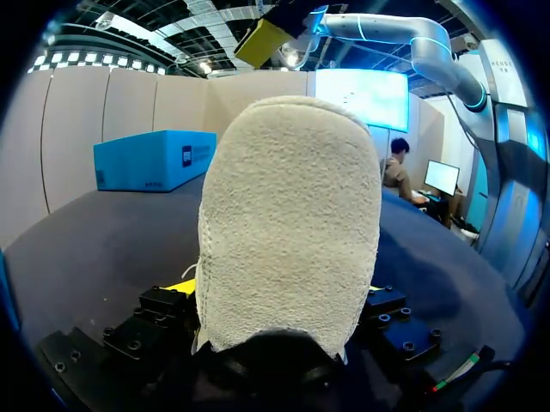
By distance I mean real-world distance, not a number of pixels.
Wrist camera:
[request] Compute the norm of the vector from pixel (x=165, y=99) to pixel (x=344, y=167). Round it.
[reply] 2.7 m
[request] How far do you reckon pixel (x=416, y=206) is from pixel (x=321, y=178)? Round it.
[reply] 2.1 m
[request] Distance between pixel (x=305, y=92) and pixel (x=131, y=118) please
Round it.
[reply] 2.2 m
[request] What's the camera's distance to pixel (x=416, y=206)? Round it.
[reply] 1.5 m
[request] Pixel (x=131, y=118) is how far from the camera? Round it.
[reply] 1.5 m
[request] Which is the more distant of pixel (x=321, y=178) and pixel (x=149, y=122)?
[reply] Pixel (x=149, y=122)
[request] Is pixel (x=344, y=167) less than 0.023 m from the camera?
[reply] No
